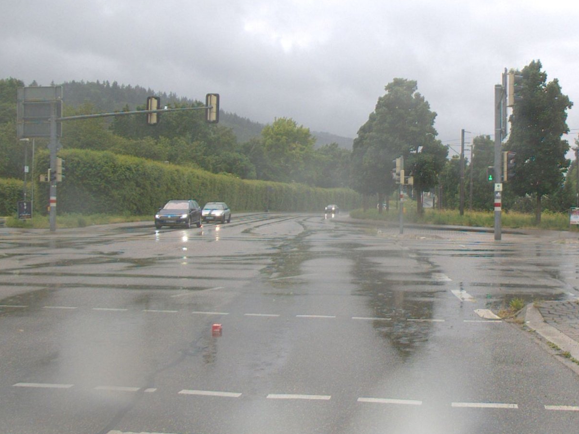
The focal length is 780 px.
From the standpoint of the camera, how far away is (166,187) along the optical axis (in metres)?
59.6

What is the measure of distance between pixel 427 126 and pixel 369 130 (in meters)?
12.3

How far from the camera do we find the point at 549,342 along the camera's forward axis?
26.9 ft

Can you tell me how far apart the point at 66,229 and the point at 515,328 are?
33.9 metres

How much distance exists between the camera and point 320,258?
793 inches

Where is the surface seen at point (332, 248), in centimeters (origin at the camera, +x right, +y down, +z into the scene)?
(130, 92, 2368)

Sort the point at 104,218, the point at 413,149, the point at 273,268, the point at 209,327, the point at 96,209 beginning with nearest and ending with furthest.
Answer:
1. the point at 209,327
2. the point at 273,268
3. the point at 104,218
4. the point at 96,209
5. the point at 413,149

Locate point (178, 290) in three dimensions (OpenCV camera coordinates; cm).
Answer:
(-177, 112, 1275)

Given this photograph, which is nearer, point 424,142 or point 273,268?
point 273,268

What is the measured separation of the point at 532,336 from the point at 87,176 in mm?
43932

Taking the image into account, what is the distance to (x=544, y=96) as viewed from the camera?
4378cm

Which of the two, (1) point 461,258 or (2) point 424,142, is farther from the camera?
(2) point 424,142

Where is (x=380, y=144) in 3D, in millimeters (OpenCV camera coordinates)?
(6157, -4689, 52521)

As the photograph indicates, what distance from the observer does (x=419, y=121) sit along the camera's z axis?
54.5 m

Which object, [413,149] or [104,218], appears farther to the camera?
[413,149]

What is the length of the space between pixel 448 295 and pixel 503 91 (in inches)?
713

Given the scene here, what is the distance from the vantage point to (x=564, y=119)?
44558 millimetres

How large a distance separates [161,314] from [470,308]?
13.5 feet

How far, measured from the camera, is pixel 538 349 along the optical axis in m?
7.74

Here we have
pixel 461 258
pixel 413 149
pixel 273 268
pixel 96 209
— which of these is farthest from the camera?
pixel 413 149

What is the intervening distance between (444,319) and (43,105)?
33.5 metres

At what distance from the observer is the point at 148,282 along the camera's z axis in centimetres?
1410

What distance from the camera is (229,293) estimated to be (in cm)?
1250
